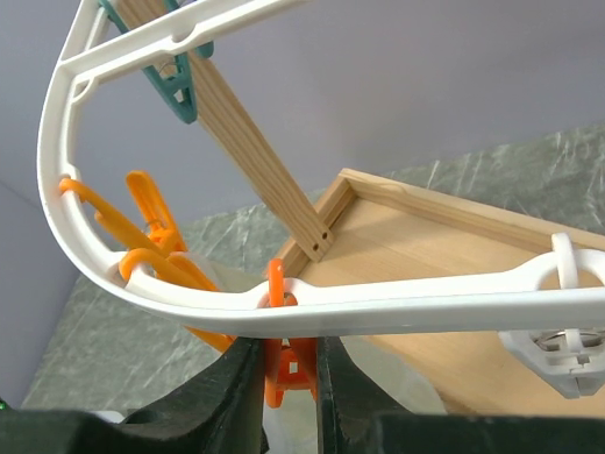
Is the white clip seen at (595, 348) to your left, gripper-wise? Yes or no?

no

